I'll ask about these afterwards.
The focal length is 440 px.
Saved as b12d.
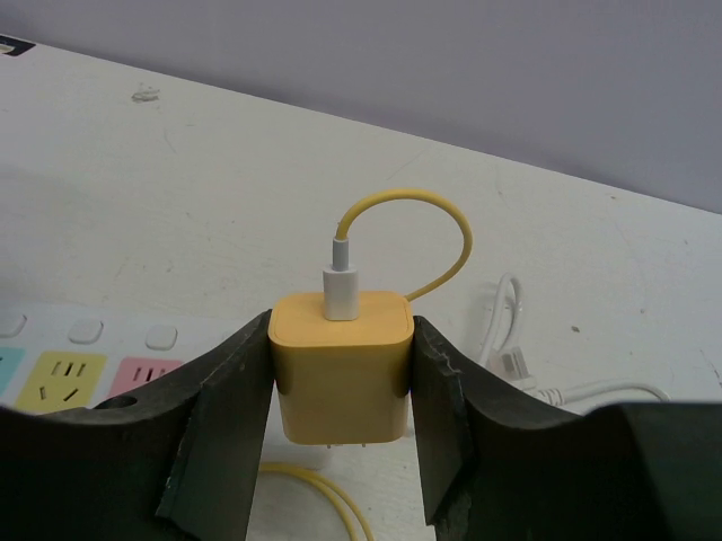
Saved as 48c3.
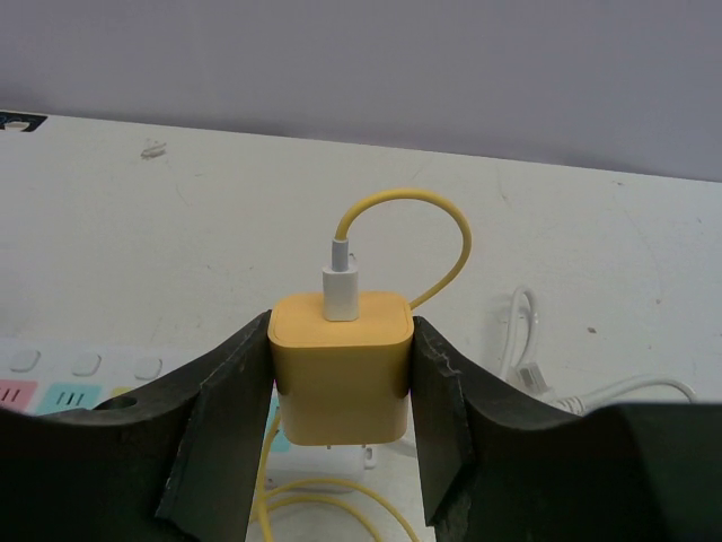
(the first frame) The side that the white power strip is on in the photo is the left.
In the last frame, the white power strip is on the left.
